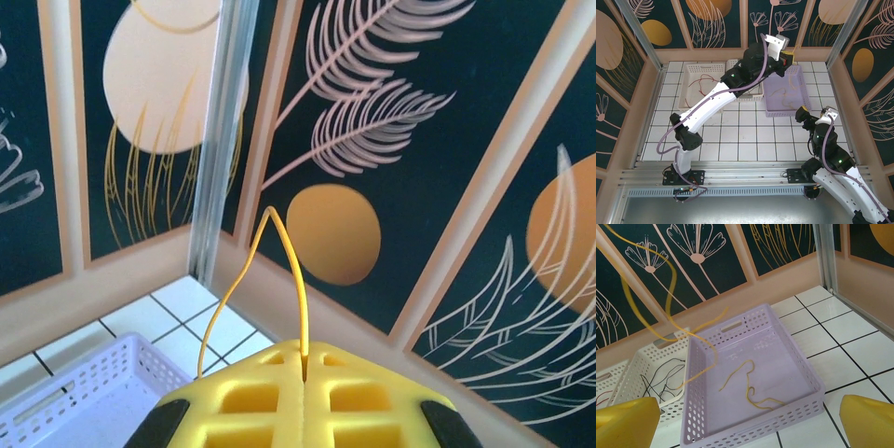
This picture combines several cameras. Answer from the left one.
- Need depth of the surface at column 39, row 309 from the camera. In centimetres, please. Roughly is fine. Digits only.
= 54
- the depth at the surface at column 147, row 277? In centimetres, please. Roughly is fine. Digits only.
= 71
- what is distance of the surface at column 291, row 72 to the camera
In centimetres, please. Roughly is fine. Digits only.
= 56
- How far does the surface at column 506, row 151 lie from the point of view of this shot? In centimetres, please. Roughly is fine. Digits only.
= 43
